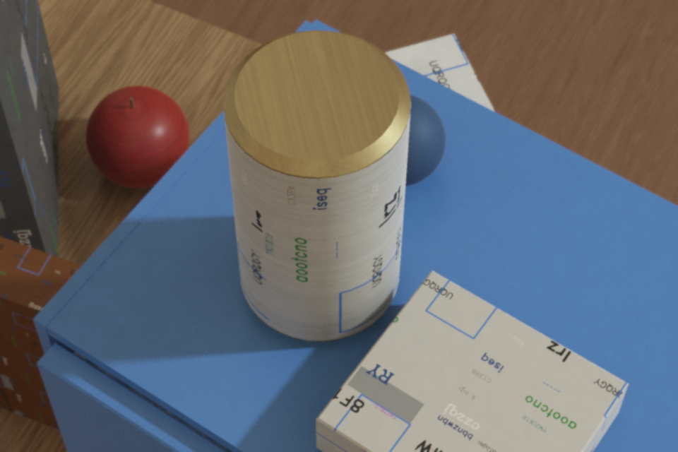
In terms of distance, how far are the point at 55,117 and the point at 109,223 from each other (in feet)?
0.336

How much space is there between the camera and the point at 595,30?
6.806 ft

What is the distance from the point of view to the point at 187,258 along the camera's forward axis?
63.1 centimetres

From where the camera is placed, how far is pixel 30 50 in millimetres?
1064

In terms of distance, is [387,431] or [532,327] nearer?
[387,431]

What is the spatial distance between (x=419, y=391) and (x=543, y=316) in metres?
0.077

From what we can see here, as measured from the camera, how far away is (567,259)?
0.631 metres

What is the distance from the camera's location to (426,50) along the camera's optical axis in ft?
3.177

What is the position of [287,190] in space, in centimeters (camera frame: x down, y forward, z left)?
(-1.2, 51.9, 1.8)

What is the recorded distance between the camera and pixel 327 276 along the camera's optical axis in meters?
0.563

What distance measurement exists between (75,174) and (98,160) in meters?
0.053

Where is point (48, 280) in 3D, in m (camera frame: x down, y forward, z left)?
(0.033, 0.904, 0.175)

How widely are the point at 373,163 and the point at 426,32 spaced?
158.0cm

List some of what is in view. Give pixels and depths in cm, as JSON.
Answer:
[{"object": "box", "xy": [468, 385], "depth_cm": 56.9}]

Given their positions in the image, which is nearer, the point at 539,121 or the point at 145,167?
the point at 145,167

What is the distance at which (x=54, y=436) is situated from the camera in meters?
1.037

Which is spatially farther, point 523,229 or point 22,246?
point 22,246

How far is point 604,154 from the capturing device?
1956 mm
